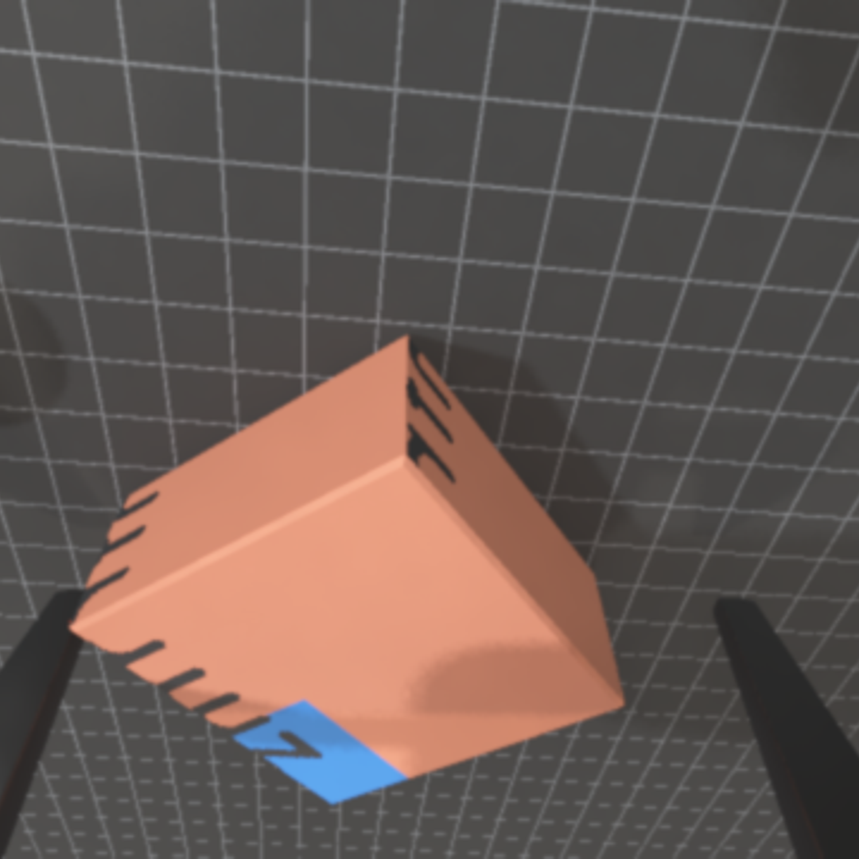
In this image, pixel <3, 378> sits on the gripper's left.
In camera coordinates, the box seen at <356, 588> has a depth of 4.1 inches.
For the fingertips to be even with pixel <3, 378>, the arm must advance 0.6 inches.
